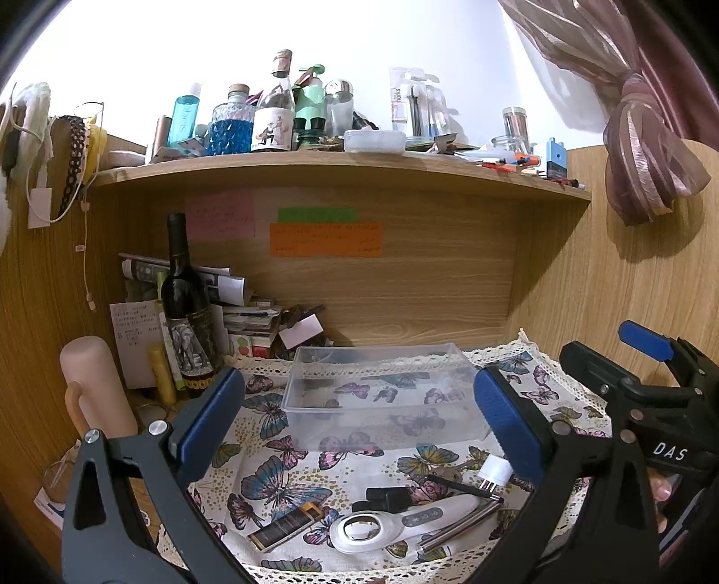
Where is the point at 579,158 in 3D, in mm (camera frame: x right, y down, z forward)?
(381, -228, 323)

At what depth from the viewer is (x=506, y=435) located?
7.6 centimetres

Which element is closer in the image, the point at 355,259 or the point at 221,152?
the point at 221,152

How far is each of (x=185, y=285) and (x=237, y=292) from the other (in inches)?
3.40

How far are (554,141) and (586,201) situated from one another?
121 millimetres

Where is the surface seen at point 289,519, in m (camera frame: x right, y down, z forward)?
(-0.068, 0.223, 0.192)

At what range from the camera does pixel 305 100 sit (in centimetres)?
36.1

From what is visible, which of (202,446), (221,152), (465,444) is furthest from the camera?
(465,444)

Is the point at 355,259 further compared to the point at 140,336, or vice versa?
the point at 355,259

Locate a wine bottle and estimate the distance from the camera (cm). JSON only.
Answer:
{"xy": [184, 310], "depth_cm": 30.4}

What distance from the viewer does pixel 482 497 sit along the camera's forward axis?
211 millimetres

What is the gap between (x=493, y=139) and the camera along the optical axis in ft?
1.311

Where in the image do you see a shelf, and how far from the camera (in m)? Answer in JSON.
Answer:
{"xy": [342, 166], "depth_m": 0.278}

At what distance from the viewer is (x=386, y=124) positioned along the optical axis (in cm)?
46.8

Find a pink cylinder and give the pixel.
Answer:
(95, 387)

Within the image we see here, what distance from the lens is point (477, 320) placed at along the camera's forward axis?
58.4cm

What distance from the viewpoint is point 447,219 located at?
0.516m

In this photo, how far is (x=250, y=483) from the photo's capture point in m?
0.229

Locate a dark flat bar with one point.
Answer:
[288, 526]

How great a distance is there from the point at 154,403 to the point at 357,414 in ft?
1.122

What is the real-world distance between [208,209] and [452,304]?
527 millimetres

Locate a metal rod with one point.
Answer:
(463,524)

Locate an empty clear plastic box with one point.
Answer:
(380,395)
